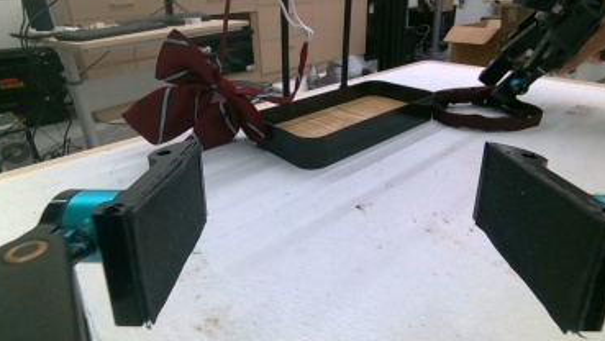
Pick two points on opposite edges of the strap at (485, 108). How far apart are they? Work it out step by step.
Actual span ≈ 12.1 cm
Opposite edges: (433, 108), (540, 108)
Span in the image = 540 - 433 = 107 px
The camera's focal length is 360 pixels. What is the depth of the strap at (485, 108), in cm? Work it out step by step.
Depth = focal length × actual span / span in the image = 360 × 12.1 / 107 = 40.7 cm
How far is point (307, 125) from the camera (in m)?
0.385
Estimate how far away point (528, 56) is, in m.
0.424
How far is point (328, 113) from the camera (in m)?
0.416
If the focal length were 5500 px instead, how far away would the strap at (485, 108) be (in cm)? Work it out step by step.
Depth = focal length × actual span / span in the image = 5500 × 12.1 / 107 = 622.0 cm
